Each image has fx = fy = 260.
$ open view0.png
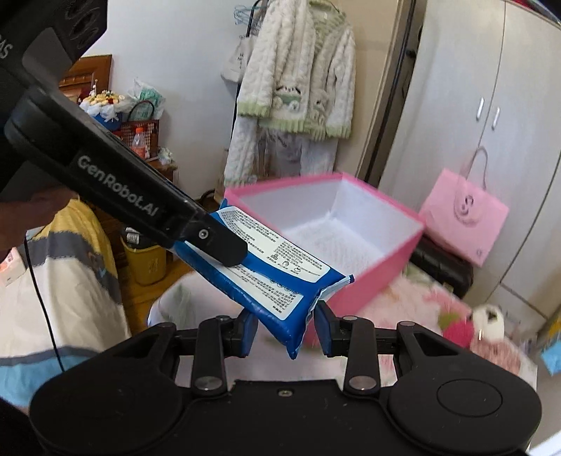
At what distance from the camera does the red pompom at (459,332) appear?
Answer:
~290 millimeters
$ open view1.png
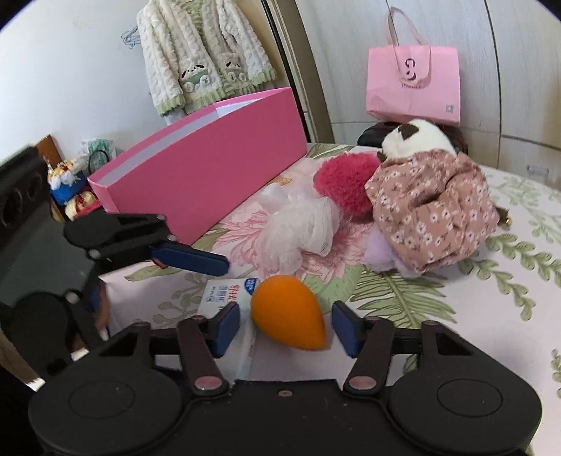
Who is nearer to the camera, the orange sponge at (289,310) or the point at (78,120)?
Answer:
the orange sponge at (289,310)
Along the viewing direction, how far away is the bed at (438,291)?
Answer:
~158 millimeters
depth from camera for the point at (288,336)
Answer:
~148 millimeters
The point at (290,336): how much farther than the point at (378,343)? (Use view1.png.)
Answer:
~68 millimeters
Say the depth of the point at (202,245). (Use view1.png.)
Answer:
~280 millimeters
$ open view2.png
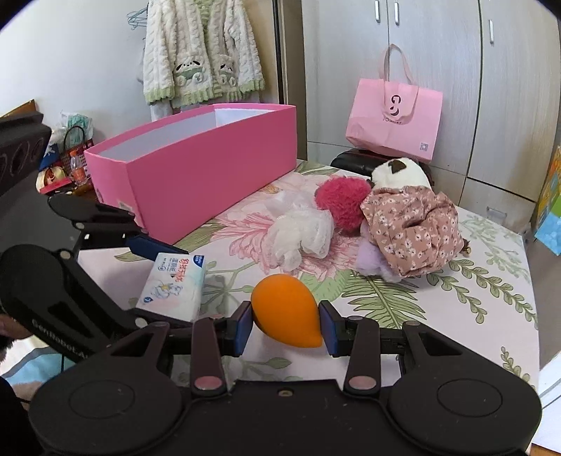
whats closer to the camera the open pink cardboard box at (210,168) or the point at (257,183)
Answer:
the open pink cardboard box at (210,168)
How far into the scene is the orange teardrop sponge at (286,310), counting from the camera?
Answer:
~137 millimeters
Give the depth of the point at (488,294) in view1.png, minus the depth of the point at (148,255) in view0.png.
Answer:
-880 millimeters
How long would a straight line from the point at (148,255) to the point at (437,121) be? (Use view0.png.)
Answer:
~1325 millimeters
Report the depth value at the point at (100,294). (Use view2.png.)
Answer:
~113 millimeters
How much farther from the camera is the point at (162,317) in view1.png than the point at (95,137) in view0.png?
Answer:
149 millimeters
